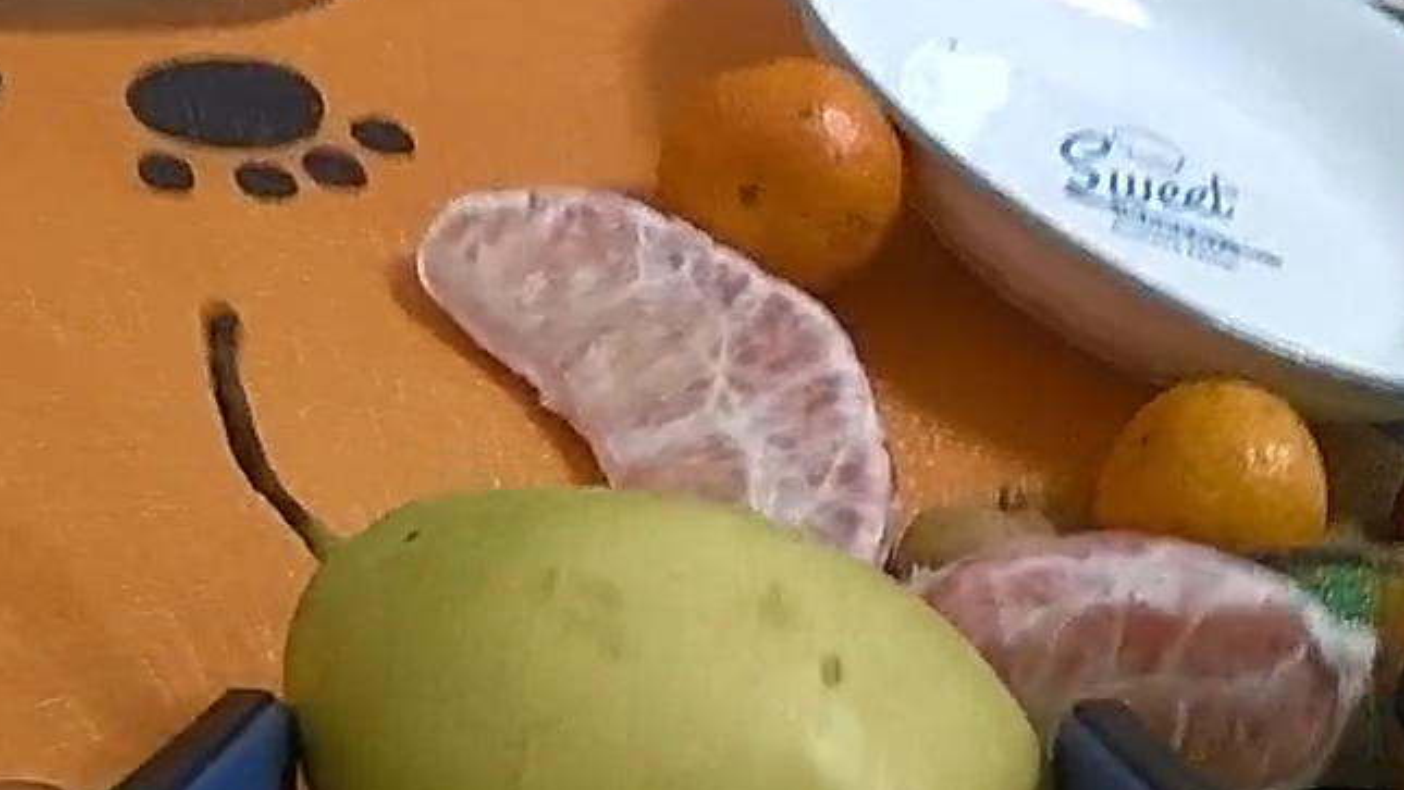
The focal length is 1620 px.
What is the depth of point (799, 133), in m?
0.272
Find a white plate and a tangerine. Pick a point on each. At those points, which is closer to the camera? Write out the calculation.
White plate: at (1161, 120), depth ≈ 38.7 cm
Tangerine: at (776, 159), depth ≈ 27.2 cm
Compare the depths: 27.2 < 38.7
Closer to the camera: tangerine
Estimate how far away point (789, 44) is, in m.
0.371
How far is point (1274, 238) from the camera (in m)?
0.361
